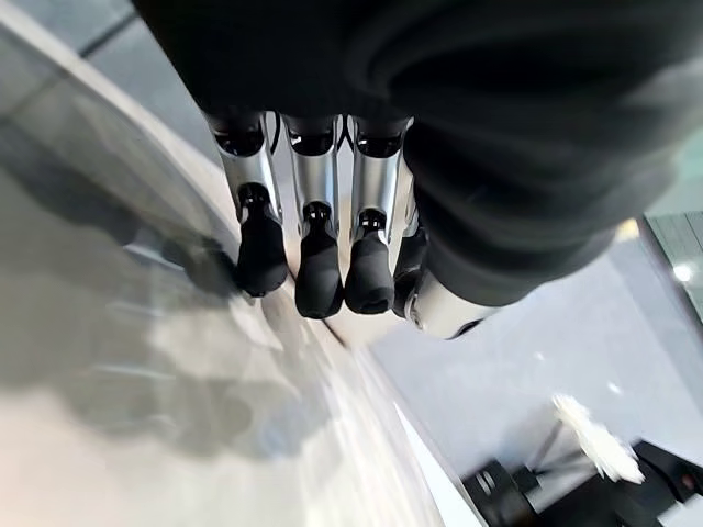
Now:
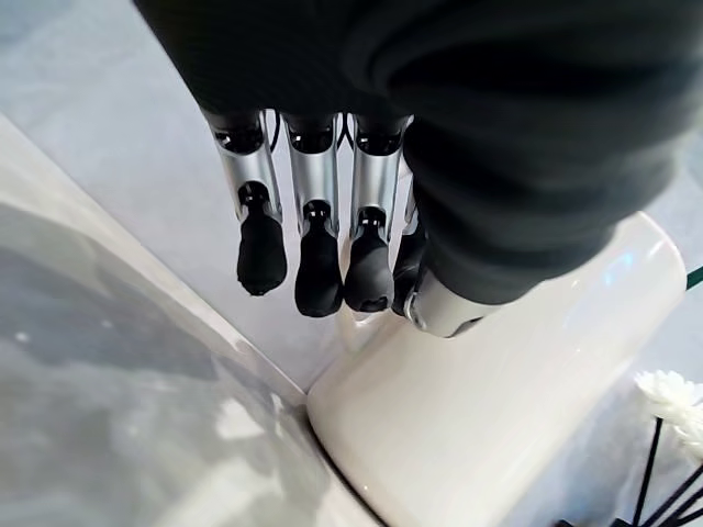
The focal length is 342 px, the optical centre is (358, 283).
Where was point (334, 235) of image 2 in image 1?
on the gripper
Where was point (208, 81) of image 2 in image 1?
on the gripper
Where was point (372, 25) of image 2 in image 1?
on the gripper
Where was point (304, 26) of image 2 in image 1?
on the gripper
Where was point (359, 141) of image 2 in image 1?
on the gripper
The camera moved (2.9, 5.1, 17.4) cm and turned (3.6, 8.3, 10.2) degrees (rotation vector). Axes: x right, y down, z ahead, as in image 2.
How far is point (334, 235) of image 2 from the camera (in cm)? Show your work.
In image 1: it moves with the camera, so can't triangulate
Depth ≈ 13.3 cm
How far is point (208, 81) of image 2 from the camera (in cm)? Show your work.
In image 1: it moves with the camera, so can't triangulate
Depth ≈ 7.5 cm
